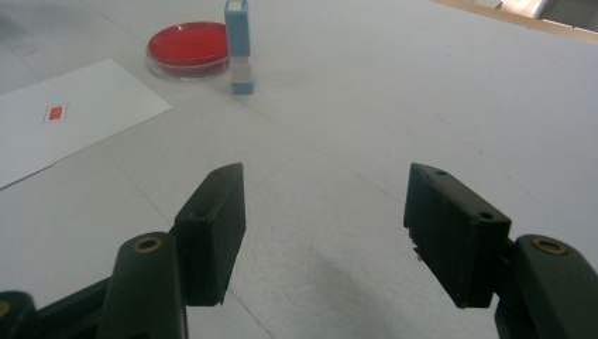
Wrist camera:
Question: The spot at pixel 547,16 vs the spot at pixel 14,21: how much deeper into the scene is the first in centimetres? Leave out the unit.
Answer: 97.8

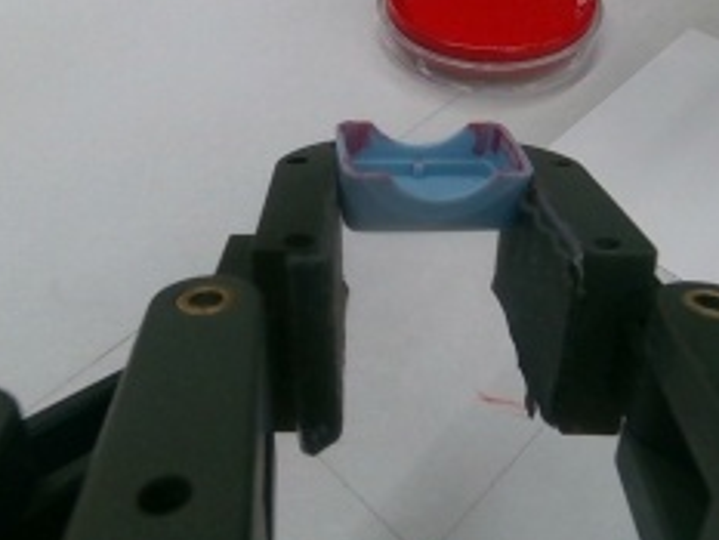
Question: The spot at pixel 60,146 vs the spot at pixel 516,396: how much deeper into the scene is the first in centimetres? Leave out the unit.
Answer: 6.0

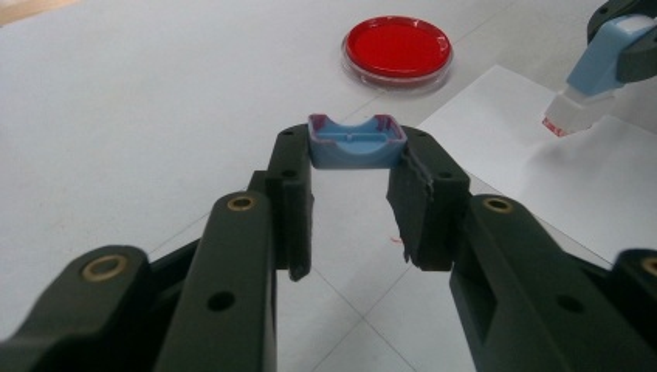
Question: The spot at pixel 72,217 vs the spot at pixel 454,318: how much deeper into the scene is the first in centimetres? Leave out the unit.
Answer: 3.1

